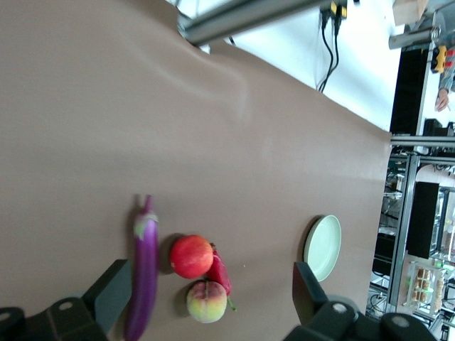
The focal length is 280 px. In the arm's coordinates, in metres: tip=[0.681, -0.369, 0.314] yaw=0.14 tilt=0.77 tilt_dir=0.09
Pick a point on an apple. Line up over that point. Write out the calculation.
Apple: at (206, 298)
Where the gripper would land: (69, 199)
Offset right in the picture ≈ 0.208 m
Offset up in the picture ≈ -0.222 m
Picture right, in the arm's axes = (cos(yaw), sin(yaw)) = (cos(0.14), sin(0.14)) = (0.990, 0.140)
Picture up, in the arm's axes = (-sin(yaw), cos(yaw)) = (-0.140, 0.990)
Move = offset right × picture right + offset up × picture up = 0.208 × (0.990, 0.140) + (-0.222) × (-0.140, 0.990) = (0.237, -0.191) m
Goal = tip + move = (0.681, -0.369) + (0.237, -0.191) = (0.918, -0.560) m
Distance to move = √(0.237² + (-0.191)²) = 0.304 m
Lined up to begin with (within 0.02 m)? 0.304 ≥ 0.02, so no
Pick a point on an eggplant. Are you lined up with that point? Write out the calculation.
Eggplant: at (141, 303)
Where the gripper would land: (69, 199)
Offset right in the picture ≈ 0.083 m
Offset up in the picture ≈ -0.184 m
Picture right, in the arm's axes = (cos(yaw), sin(yaw)) = (cos(0.14), sin(0.14)) = (0.990, 0.140)
Picture up, in the arm's axes = (-sin(yaw), cos(yaw)) = (-0.140, 0.990)
Move = offset right × picture right + offset up × picture up = 0.083 × (0.990, 0.140) + (-0.184) × (-0.140, 0.990) = (0.108, -0.171) m
Goal = tip + move = (0.681, -0.369) + (0.108, -0.171) = (0.789, -0.540) m
Distance to move = √(0.108² + (-0.171)²) = 0.202 m
Lined up (within 0.02 m)? 0.202 ≥ 0.02, so no
